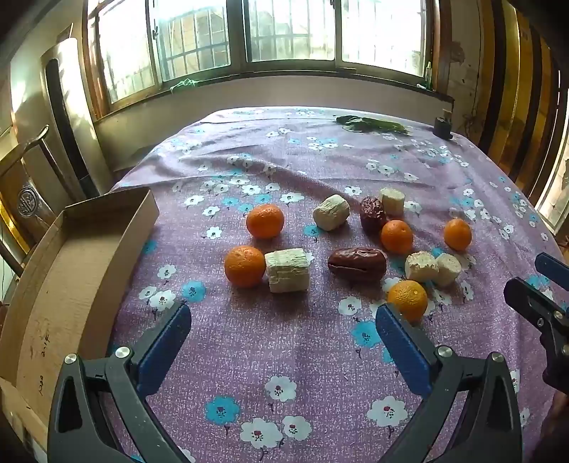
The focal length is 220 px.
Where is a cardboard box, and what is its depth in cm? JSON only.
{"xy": [97, 227], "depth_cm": 22.9}
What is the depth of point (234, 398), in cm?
11.5
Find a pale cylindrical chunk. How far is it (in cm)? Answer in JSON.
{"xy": [333, 211], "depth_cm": 20.9}
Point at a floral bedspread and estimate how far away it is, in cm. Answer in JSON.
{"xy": [293, 376], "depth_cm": 12.5}
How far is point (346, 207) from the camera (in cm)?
21.5
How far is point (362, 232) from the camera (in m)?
0.217
